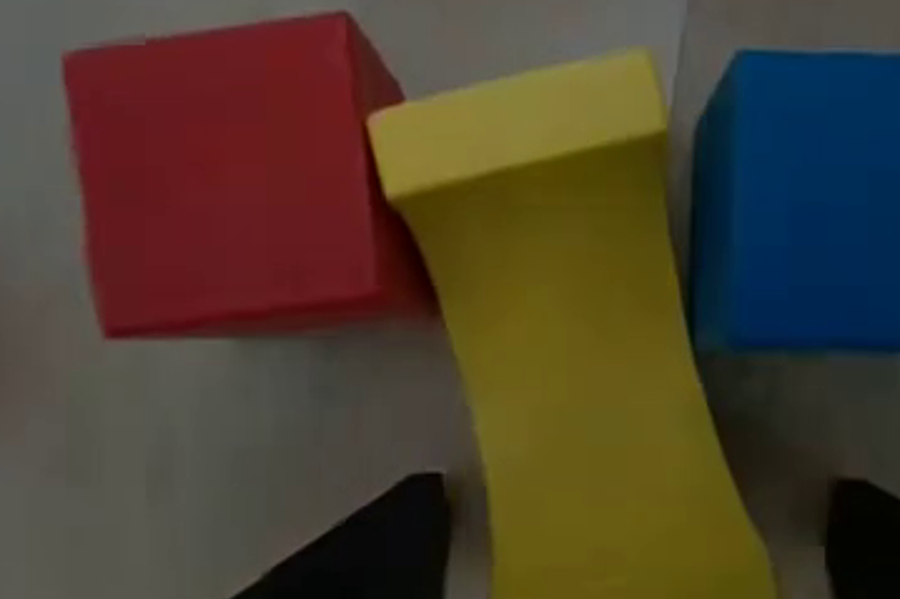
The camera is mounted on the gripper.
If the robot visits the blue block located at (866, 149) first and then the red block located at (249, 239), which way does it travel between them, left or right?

left

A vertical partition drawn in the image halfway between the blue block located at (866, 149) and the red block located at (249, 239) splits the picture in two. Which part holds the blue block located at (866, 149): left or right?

right

